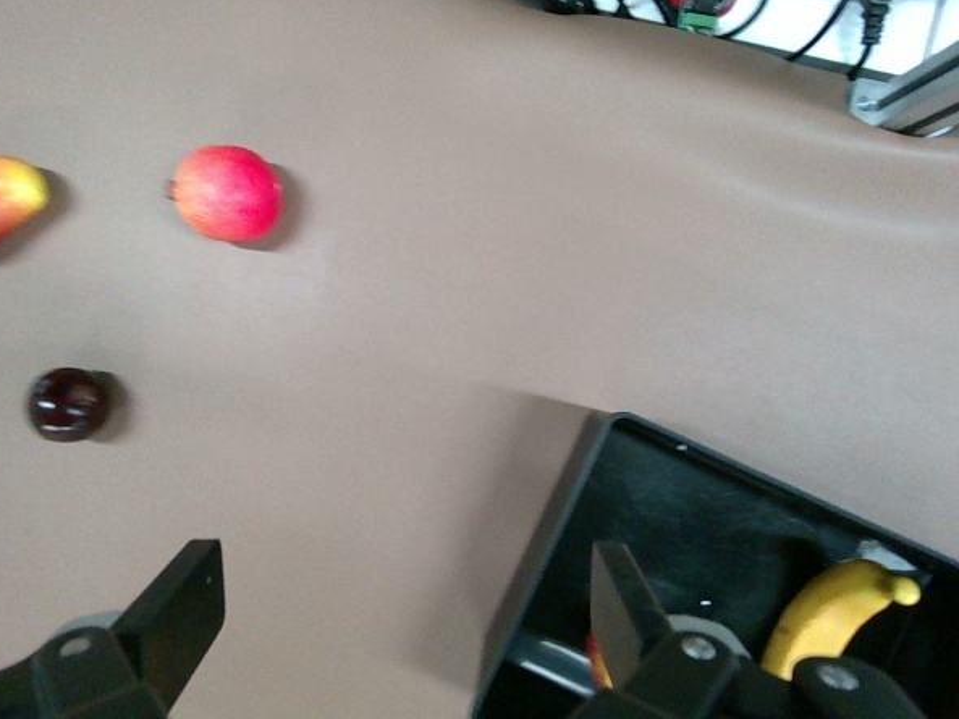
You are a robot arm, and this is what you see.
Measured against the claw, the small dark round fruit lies left.
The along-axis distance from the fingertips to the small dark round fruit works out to 0.323m.
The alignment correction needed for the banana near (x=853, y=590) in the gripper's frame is 0.304m to the right and 0.146m down.
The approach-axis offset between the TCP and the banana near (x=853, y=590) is 0.275m.
